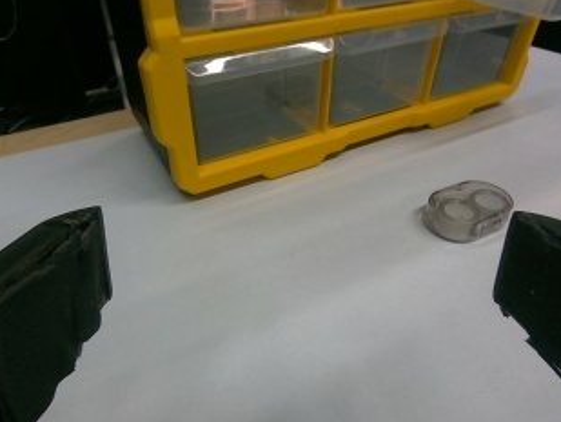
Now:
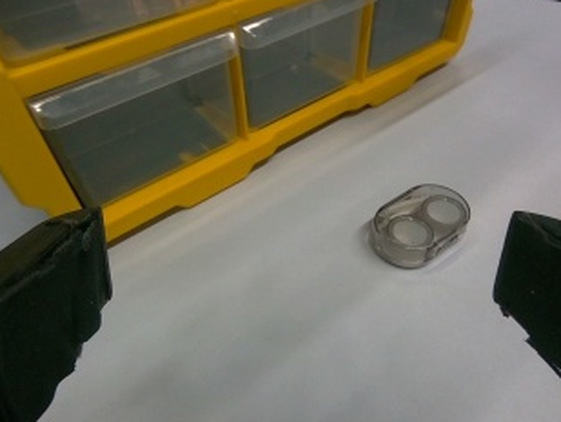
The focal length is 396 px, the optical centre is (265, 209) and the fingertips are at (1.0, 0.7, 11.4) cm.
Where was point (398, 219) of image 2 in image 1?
[449, 201]
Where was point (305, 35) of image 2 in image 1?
[379, 63]
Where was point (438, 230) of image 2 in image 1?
[483, 212]
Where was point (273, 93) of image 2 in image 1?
[348, 103]
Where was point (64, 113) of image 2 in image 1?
[206, 74]
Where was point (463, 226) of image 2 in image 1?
[506, 213]
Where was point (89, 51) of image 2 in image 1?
[232, 34]
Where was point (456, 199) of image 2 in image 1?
[501, 193]
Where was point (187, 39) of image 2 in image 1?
[297, 39]
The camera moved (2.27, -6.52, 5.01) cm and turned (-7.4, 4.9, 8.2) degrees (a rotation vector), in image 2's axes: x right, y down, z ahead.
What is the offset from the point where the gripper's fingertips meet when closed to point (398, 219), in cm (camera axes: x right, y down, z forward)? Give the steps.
In image 1: (449, 201)
Lens distortion: small
With the camera's turn undone = (449, 201) rotated by (7.4, -4.9, -8.2) degrees = (405, 127)
Shift in y = 127 - 219 = -92 px
Pixels from centre = 127 - 209 = -82 px
Depth = (focal length * move down - pixels from centre * move ahead) / shift = (396 * (-6.52) - (-82) * 5.01) / (-92) = (-2581.92 - (-410.82)) / (-92) = -2171.1 / (-92) = 23.6 cm
Right of the camera = (x - centre x) * depth / focal length = (398 - 265) * 23.6 / 396 = 7.9 cm
Down from the camera = (y - centre y) * depth / focal length = (219 - 209) * 23.6 / 396 = 0.6 cm
Offset = (right, down, depth) - fingertips = (7.9, 0.6, 23.6) - (1.0, 0.7, 11.4) = (6.9, -0.1, 12.2) cm
Between the fingers? no
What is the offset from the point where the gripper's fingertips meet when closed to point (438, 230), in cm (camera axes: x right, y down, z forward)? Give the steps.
In image 1: (483, 212)
Lens distortion: small
With the camera's turn undone = (483, 212) rotated by (7.4, -4.9, -8.2) degrees = (438, 134)
Shift in y = 134 - 230 = -96 px
Pixels from centre = 134 - 209 = -75 px
Depth = (focal length * move down - pixels from centre * move ahead) / shift = (396 * (-6.52) - (-75) * 5.01) / (-96) = (-2581.92 - (-375.75)) / (-96) = -2206.17 / (-96) = 23.0 cm
Right of the camera = (x - centre x) * depth / focal length = (438 - 265) * 23.0 / 396 = 10.0 cm
Down from the camera = (y - centre y) * depth / focal length = (230 - 209) * 23.0 / 396 = 1.2 cm
Offset = (right, down, depth) - fingertips = (10.0, 1.2, 23.0) - (1.0, 0.7, 11.4) = (9.0, 0.5, 11.6) cm
Between the fingers? no
